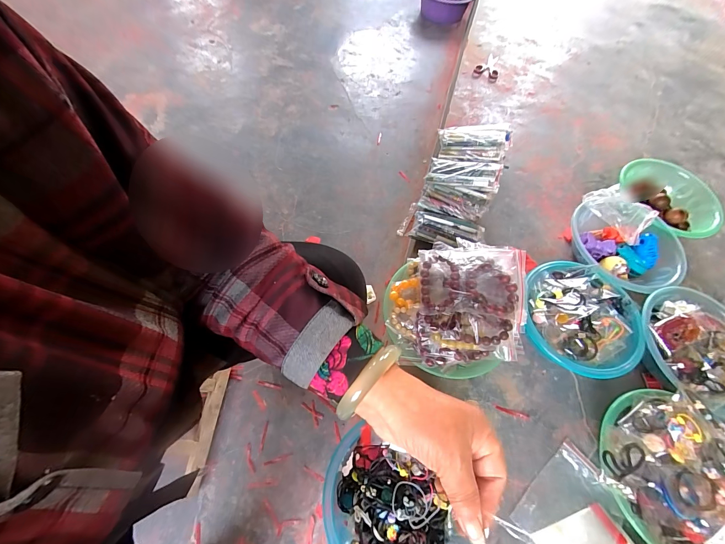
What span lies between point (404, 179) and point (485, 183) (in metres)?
0.41

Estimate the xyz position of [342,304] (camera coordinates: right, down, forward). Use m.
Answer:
(-0.017, 0.028, 0.268)

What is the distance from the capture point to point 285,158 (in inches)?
42.07

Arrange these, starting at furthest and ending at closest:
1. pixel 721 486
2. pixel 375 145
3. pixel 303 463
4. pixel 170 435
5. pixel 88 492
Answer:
pixel 375 145 → pixel 303 463 → pixel 721 486 → pixel 170 435 → pixel 88 492

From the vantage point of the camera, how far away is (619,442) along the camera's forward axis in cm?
48.2

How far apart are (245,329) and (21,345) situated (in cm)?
13.7

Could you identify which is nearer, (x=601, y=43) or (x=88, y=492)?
(x=88, y=492)

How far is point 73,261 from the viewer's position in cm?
17.3

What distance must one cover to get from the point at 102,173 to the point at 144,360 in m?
0.13

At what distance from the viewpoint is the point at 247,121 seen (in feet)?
3.88

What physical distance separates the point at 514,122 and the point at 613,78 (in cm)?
46.6

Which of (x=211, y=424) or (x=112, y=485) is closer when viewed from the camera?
(x=112, y=485)

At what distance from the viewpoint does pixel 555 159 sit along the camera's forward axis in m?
0.89

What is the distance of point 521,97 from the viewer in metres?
1.01

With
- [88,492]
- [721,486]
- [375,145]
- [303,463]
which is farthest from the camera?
[375,145]

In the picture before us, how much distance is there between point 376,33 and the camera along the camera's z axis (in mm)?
1482

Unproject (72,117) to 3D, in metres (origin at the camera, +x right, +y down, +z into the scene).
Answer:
(-0.139, -0.074, 0.148)

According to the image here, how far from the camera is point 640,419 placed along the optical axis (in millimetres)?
488

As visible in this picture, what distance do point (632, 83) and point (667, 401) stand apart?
1.13 m

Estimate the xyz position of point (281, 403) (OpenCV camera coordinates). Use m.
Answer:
(-0.188, 0.304, 0.717)

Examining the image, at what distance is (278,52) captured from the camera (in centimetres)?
145.2

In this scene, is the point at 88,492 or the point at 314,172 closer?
the point at 88,492

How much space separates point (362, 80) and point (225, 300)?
1.33 m
